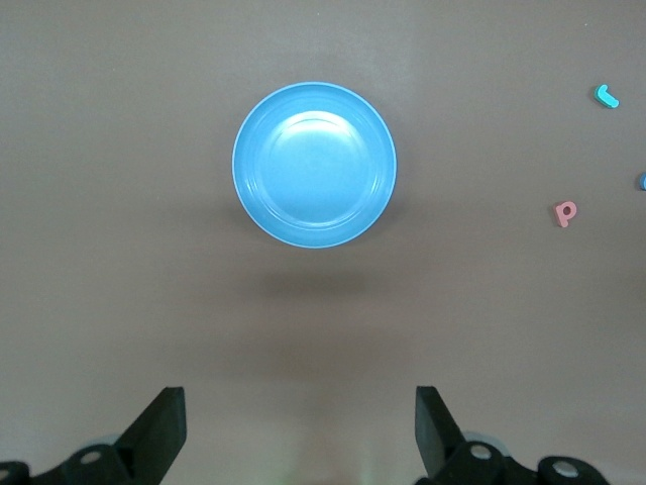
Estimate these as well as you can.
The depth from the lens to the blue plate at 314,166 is forty-nine centimetres.
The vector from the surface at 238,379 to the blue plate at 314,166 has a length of thirty-three centimetres.
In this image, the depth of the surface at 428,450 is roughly thirteen centimetres.
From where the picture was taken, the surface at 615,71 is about forty-seven centimetres away.
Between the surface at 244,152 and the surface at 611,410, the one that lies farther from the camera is the surface at 611,410.
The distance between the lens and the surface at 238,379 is fifty-eight centimetres.
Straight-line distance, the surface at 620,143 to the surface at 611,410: forty centimetres.
